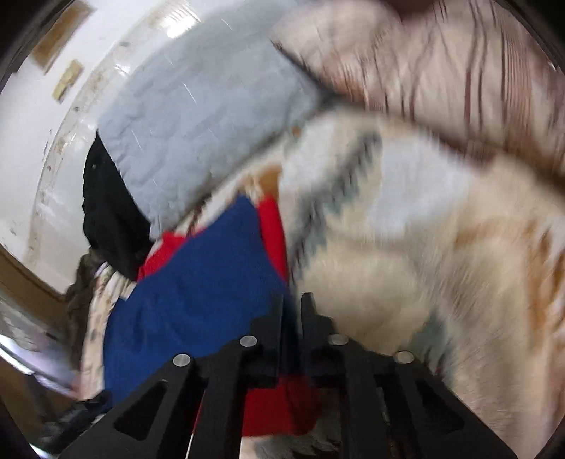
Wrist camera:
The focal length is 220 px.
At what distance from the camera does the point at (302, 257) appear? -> It's about 16.2 cm away.
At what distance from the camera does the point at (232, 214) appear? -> It's about 24.4 cm away.
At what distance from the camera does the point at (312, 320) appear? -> It's about 9.1 cm away.
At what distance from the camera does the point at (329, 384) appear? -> It's about 6.6 cm away.
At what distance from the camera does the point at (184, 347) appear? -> It's about 16.0 cm away.
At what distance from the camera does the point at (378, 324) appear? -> It's about 9.9 cm away.
